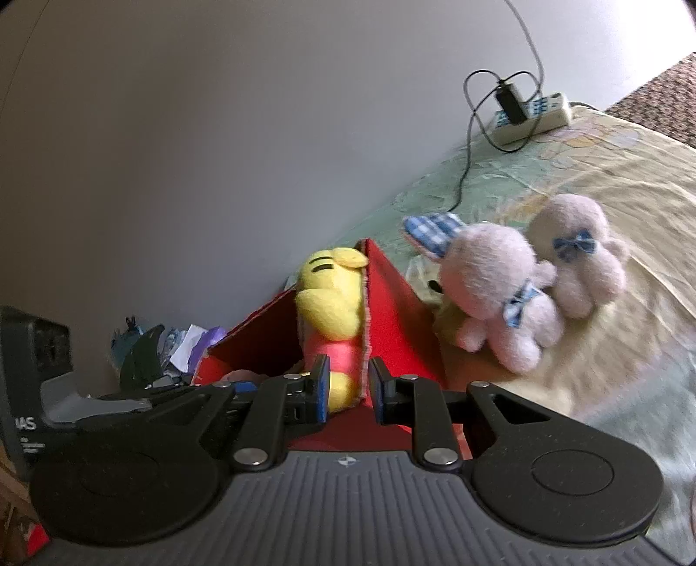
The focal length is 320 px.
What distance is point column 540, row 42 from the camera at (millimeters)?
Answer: Around 474 mm.
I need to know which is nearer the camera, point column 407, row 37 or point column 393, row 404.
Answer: Point column 393, row 404.
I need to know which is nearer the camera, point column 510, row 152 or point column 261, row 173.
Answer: Point column 510, row 152.
